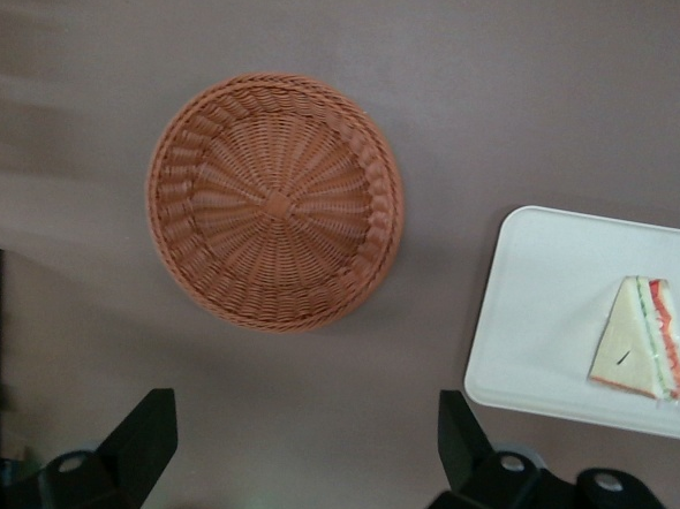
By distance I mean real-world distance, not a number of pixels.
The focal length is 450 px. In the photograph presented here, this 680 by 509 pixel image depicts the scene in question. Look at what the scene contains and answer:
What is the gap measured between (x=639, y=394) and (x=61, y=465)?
66.0cm

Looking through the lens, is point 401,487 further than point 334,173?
Yes

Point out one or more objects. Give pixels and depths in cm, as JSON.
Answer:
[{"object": "basket", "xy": [274, 199], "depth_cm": 53.8}, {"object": "tray", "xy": [538, 316], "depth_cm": 55.7}, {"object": "sandwich", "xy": [641, 340], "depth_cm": 53.6}]

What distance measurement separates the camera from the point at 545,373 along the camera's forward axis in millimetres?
574

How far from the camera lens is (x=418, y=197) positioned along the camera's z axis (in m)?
0.537

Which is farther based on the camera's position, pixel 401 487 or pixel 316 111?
pixel 401 487

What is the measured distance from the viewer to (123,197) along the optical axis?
569 millimetres

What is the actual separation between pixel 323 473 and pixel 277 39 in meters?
0.576

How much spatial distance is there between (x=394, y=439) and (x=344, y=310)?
0.225 m

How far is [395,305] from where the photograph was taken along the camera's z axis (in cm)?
57.1

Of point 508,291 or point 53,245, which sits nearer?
point 508,291

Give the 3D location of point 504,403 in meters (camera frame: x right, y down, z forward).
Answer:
(0.216, 0.196, 0.585)

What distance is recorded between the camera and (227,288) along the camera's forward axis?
1.822ft

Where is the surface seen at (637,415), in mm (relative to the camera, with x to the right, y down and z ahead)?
(389, 210, 577)

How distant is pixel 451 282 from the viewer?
21.98 inches

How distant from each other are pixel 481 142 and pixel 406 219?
12.5 centimetres

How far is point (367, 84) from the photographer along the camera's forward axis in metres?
0.513

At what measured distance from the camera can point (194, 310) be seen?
596 mm
